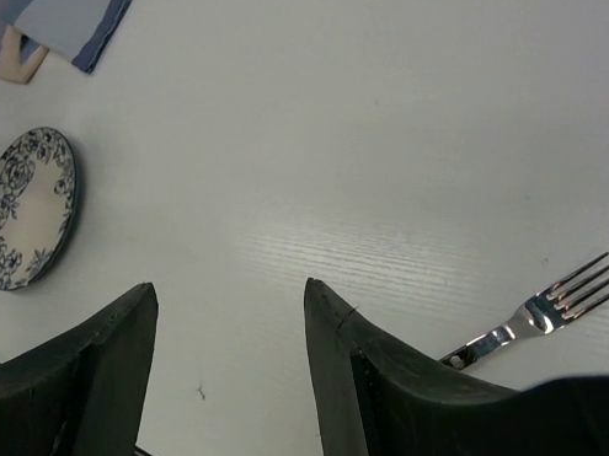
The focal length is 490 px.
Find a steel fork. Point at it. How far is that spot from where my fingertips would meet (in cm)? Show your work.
Where the fingertips would meet: pixel (230, 289), depth ≈ 14.9 cm
Steel fork: pixel (557, 305), depth ≈ 29.6 cm
Forward = object depth − fingertip depth = 29.6 − 14.9 = 14.7 cm
Right of the fingertips ≈ 19.6 cm
Down from the fingertips ≈ 3.0 cm
Distance = √(forward² + right² + down²) = √(14.7² + 19.6² + 3.0²) = 24.7 cm
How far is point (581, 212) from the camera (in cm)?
30.1
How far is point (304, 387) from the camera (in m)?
0.38
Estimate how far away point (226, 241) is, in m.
0.45
